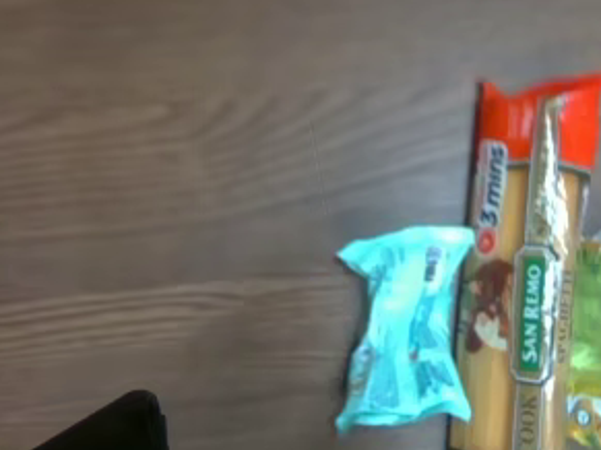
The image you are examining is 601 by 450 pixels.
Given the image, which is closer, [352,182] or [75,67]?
[352,182]

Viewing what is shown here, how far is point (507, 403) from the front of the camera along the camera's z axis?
385 millimetres

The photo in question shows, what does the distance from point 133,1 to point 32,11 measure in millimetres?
67

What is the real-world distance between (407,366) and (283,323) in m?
0.088

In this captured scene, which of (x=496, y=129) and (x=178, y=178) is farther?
(x=178, y=178)

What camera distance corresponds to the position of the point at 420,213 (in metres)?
0.450

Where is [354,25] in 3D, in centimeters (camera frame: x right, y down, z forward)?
(3.8, -14.1, 47.1)

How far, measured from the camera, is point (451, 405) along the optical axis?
400 mm

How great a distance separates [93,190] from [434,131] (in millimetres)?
228

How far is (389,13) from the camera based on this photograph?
0.470m

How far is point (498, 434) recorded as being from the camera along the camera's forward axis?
1.264 feet

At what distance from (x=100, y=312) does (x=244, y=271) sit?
0.305 feet

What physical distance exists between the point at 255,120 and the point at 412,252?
0.466 ft

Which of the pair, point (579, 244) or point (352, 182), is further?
point (352, 182)

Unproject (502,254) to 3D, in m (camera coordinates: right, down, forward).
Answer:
(0.125, 0.019, 0.403)

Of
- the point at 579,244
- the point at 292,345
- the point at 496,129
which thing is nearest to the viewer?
the point at 579,244

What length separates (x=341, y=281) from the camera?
1.478ft

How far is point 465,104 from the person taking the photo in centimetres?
45.6

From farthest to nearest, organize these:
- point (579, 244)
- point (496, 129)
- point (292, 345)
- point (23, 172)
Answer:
1. point (23, 172)
2. point (292, 345)
3. point (496, 129)
4. point (579, 244)

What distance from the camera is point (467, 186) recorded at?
44.9 centimetres

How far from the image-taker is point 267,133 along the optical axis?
1.535 feet

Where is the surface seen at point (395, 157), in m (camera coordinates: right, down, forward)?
(0.065, -0.046, 0.456)

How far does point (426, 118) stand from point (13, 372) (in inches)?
12.15
